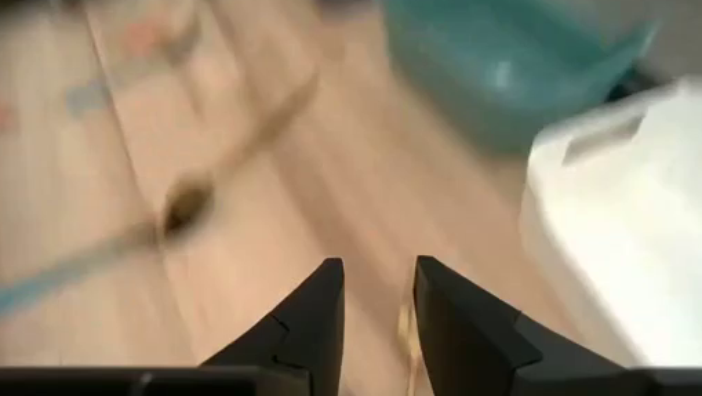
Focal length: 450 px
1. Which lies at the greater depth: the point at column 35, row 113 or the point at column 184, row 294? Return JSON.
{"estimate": "point at column 35, row 113"}
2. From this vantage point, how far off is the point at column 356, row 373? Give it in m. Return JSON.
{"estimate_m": 0.28}
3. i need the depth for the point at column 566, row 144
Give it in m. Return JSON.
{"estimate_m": 0.28}
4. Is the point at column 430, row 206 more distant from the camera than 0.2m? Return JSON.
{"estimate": true}
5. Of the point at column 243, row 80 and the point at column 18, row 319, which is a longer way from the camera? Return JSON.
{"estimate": "point at column 243, row 80"}
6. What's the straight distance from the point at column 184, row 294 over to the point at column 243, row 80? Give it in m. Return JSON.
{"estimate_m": 0.22}
